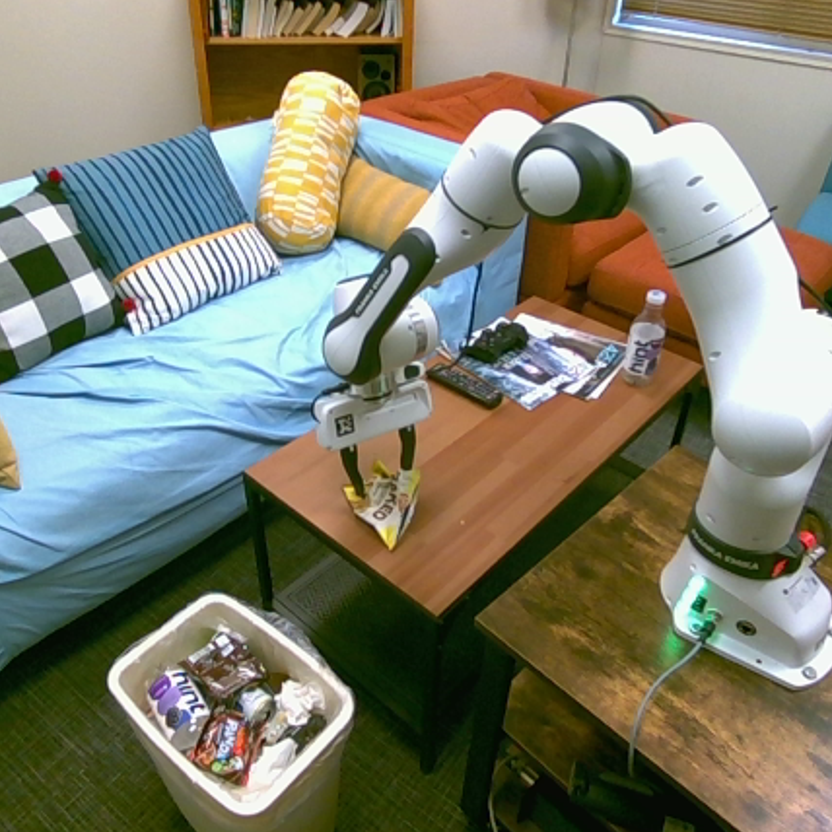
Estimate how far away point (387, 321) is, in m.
0.994
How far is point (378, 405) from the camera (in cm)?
121.9
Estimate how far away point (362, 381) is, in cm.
105.7
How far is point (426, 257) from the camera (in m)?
0.938
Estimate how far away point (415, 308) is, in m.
1.103
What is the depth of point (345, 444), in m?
1.198
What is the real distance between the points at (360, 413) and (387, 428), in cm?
5.7
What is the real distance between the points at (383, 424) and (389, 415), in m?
0.018
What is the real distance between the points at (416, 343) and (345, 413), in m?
0.180
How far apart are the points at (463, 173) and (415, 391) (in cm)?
43.4
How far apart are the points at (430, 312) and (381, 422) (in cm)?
21.3
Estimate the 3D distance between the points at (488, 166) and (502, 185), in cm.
2.7
